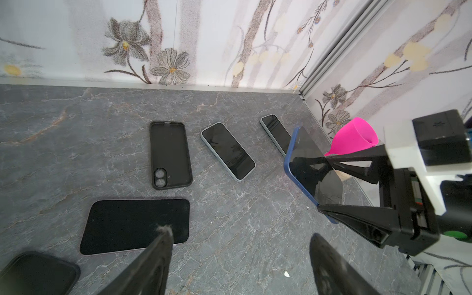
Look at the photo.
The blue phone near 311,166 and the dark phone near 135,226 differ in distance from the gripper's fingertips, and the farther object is the dark phone.
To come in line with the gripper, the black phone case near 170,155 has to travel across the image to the right.
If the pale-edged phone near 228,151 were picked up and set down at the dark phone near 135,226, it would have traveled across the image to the left.
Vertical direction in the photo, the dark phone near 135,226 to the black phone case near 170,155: up.
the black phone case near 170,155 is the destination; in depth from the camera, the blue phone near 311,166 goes farther
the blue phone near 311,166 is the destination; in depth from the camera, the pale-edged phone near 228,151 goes closer
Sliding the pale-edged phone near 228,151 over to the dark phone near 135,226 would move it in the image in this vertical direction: down.
